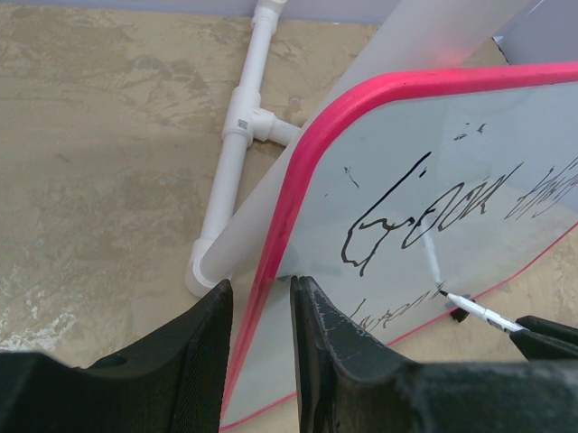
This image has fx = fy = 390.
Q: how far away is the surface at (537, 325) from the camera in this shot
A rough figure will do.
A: 11 inches
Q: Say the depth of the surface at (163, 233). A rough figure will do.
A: 14 inches
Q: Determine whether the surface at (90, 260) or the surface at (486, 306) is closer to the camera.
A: the surface at (90, 260)
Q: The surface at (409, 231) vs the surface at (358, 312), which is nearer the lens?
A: the surface at (409, 231)
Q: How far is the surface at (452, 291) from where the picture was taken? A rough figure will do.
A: 13 inches
